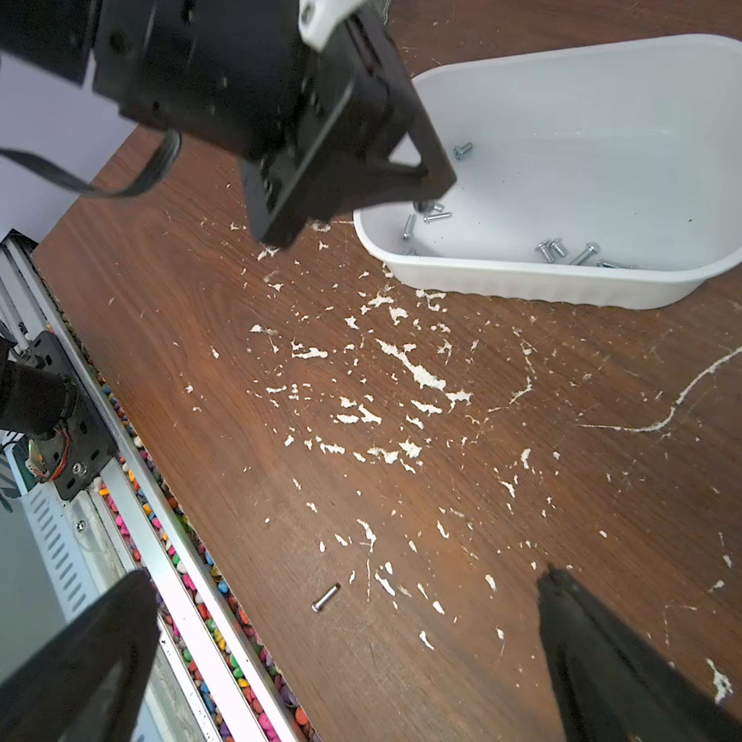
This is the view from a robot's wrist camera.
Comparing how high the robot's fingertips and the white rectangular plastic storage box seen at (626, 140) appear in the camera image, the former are lower.
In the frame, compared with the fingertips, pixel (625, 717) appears lower.
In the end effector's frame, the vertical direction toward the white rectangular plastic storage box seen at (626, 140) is up.
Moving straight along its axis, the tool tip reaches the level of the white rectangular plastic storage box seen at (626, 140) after 29.4 centimeters.
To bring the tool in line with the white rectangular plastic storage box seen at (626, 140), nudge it right.
